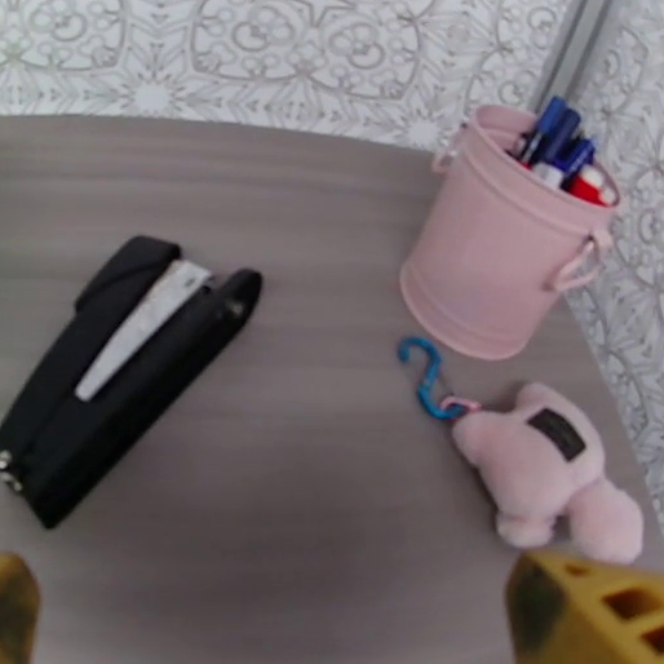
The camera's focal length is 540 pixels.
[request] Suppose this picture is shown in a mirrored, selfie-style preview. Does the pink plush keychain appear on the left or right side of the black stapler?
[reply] left
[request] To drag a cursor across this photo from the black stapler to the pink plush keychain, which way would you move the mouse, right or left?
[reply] right
